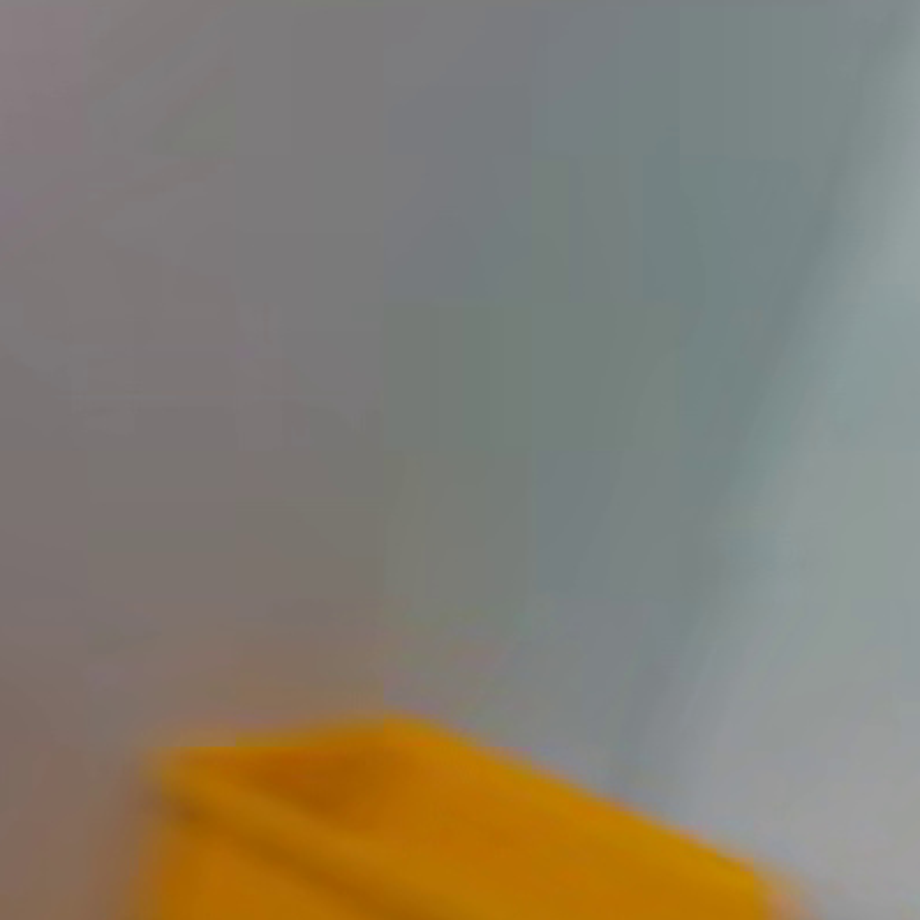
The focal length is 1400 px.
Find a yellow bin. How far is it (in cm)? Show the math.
Location: (255, 877)
Edge pixels: (160, 843), (696, 843)
Apparent span = 696 - 160 = 536 px
True span ≈ 19.3 cm
Distance from the camera = focal length · true span / apparent span = 1400 · 19.3 / 536 = 50.4 cm
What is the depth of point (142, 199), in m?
0.40
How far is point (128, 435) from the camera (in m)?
0.42
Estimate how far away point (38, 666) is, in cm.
41.6
